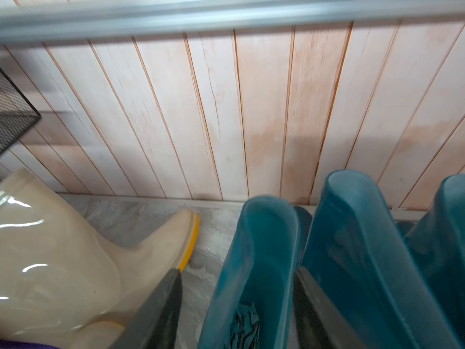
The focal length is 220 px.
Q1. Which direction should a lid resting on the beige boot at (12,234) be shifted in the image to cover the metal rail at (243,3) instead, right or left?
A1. right

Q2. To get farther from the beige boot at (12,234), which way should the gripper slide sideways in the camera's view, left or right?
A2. right

